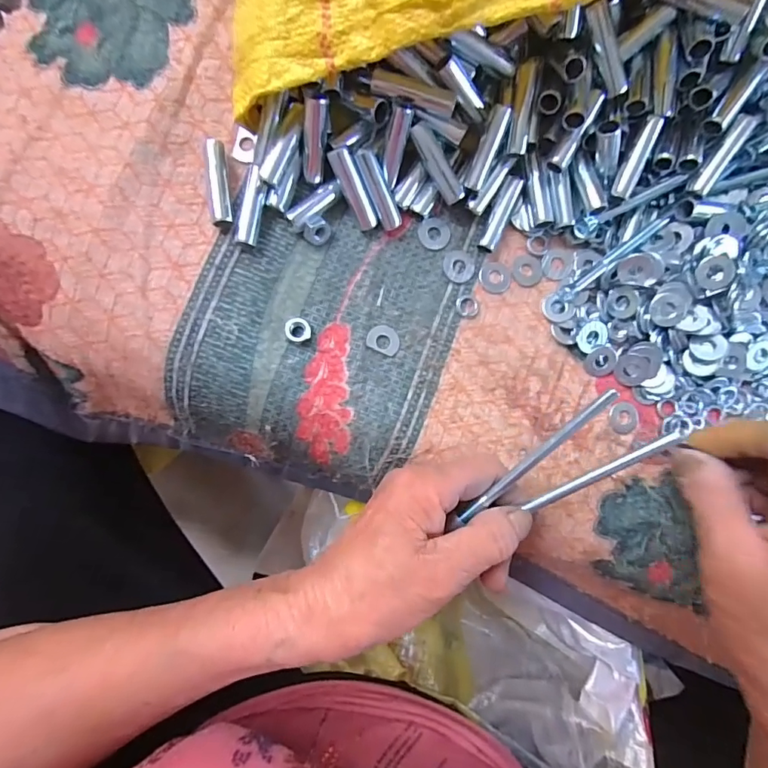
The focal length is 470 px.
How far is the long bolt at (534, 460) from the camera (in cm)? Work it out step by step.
Endpoints: (445, 529), (618, 394)
Actual span ≈ 10.4 cm
Apparent span = √((618 − 445)² + (529 − 394)²) = 219 px
Distance from the camera = focal length × actual span ÷ apparent span = 470 × 10.4 ÷ 219 = 22.3 cm
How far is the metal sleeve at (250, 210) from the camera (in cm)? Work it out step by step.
Endpoints: (258, 165), (242, 245)
Actual span ≈ 4.3 cm
Apparent span = √((258 − 242)² + (245 − 165)²) = 82 px
Distance from the camera = focal length × actual span ÷ apparent span = 470 × 4.3 ÷ 82 = 24.6 cm
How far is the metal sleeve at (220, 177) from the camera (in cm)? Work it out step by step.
Endpoints: (213, 138), (222, 227)
Actual span ≈ 4.7 cm
Apparent span = √((222 − 213)² + (227 − 138)²) = 89 px
Distance from the camera = focal length × actual span ÷ apparent span = 470 × 4.7 ÷ 89 = 24.8 cm
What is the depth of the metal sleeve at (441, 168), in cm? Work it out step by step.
Endpoints: (416, 123), (457, 203)
Actual span ≈ 4.8 cm
Apparent span = √((457 − 416)² + (203 − 123)²) = 90 px
Distance from the camera = focal length × actual span ÷ apparent span = 470 × 4.8 ÷ 90 = 25.1 cm
